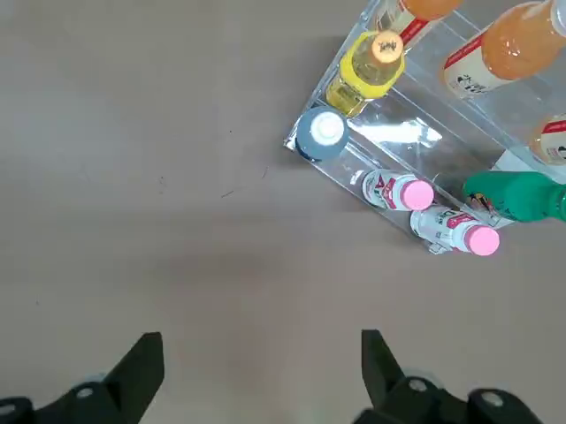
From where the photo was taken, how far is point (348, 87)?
1.286 ft

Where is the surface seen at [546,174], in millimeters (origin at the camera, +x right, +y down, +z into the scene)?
(338, -50, 437)

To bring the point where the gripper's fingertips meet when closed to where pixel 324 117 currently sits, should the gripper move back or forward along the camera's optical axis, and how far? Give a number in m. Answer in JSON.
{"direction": "forward", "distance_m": 0.252}

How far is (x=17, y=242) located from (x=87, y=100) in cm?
31.0

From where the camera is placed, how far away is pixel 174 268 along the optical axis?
0.664 metres

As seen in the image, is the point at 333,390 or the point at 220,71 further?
the point at 333,390

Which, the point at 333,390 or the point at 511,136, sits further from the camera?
the point at 333,390

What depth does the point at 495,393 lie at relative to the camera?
0.090m

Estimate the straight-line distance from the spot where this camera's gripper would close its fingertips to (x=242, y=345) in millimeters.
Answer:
574

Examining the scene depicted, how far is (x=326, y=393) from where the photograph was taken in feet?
2.282

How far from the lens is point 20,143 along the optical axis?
63.6 centimetres

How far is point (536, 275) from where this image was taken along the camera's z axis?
2.161ft

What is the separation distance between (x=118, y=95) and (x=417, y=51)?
0.510m

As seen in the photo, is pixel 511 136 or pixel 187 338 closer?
pixel 511 136

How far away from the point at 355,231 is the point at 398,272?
117 millimetres

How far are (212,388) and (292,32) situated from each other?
2.315 ft

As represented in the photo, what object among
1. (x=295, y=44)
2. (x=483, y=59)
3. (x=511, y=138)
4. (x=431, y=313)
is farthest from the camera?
(x=431, y=313)

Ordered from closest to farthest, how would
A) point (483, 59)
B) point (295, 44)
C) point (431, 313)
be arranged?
1. point (483, 59)
2. point (295, 44)
3. point (431, 313)

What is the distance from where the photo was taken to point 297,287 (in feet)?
2.192

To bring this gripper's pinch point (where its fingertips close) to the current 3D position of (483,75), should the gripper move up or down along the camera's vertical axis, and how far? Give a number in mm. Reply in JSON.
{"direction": "up", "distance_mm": 194}

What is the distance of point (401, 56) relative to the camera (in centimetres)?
33.5

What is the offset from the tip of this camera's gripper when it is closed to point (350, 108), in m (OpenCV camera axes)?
(0.100, -0.200, 0.316)

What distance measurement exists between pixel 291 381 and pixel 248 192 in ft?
1.290

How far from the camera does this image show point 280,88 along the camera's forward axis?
2.031 feet

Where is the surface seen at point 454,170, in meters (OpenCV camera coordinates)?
(0.281, -0.071, 0.564)

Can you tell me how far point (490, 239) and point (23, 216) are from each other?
80.1 centimetres

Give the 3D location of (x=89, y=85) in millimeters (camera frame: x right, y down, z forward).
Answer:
(-355, -235, 621)
